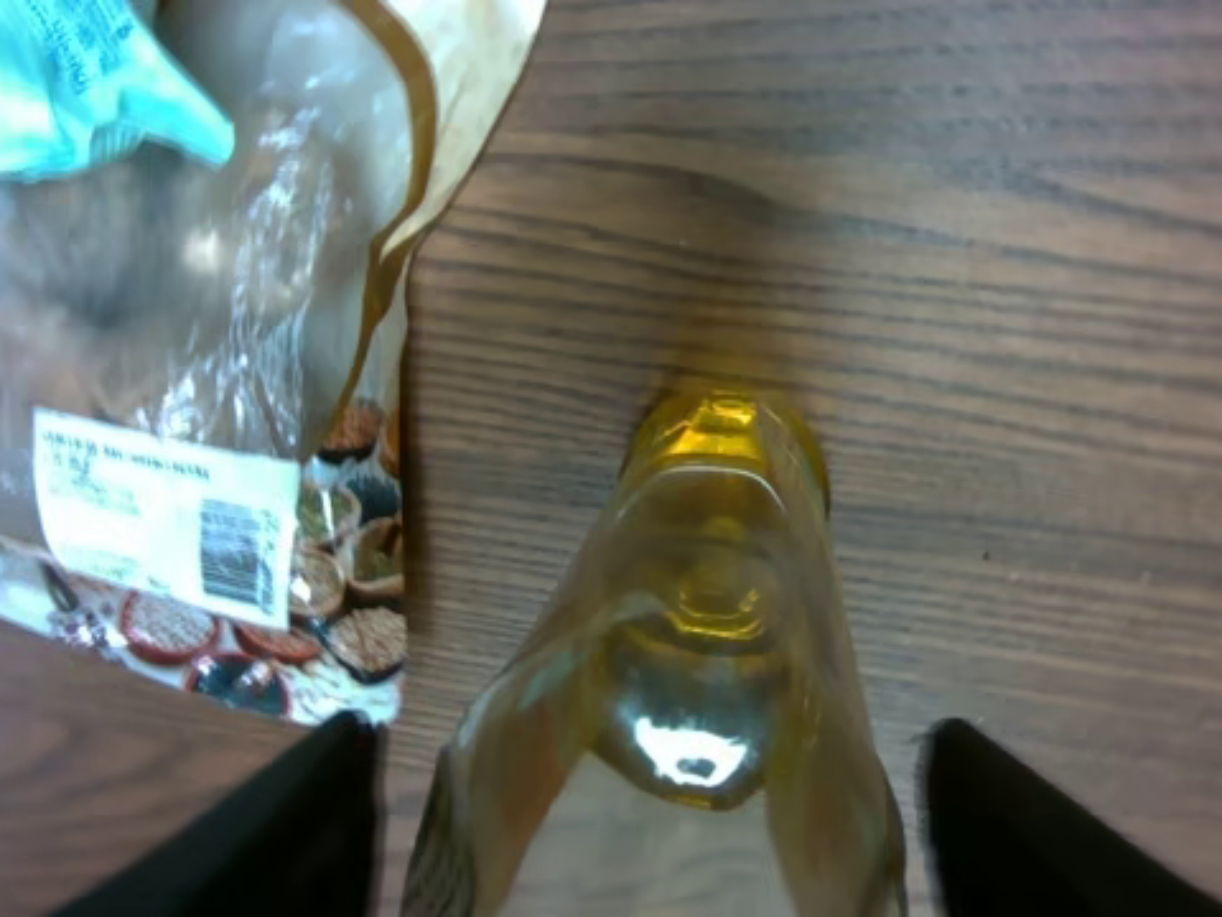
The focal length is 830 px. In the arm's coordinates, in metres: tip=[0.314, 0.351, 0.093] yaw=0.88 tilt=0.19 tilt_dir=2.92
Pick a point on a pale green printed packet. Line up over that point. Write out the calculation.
Pale green printed packet: pixel (21, 87)
Where the gripper would land: (712, 497)
Error right in the picture ≈ -0.113 m
Error up in the picture ≈ 0.082 m
Picture right, in the arm's axes = (cos(yaw), sin(yaw)) = (cos(0.88), sin(0.88)) = (0.637, 0.771)
Picture up, in the arm's axes = (-sin(yaw), cos(yaw)) = (-0.771, 0.637)
Move = error right * picture right + error up * picture up = -0.113 * (0.637, 0.771) + 0.082 * (-0.771, 0.637) = (-0.135, -0.035) m
Goal = tip + move = (0.314, 0.351) + (-0.135, -0.035) = (0.179, 0.316) m
Distance to move = sqrt((-0.135)^2 + (-0.035)^2) = 0.139 m
Lined up before the move (within 0.02 m)? 0.139 >= 0.02, so no
